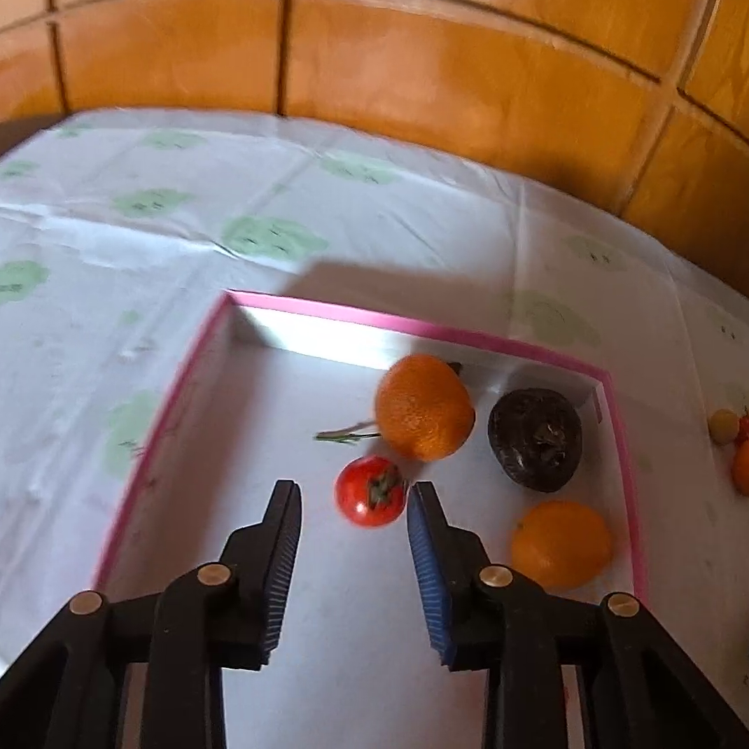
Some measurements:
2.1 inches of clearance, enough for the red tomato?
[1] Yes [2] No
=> 1
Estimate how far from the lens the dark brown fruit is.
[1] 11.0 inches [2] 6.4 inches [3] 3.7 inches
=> 2
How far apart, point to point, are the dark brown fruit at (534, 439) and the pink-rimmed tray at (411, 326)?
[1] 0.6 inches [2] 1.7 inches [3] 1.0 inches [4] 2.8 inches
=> 4
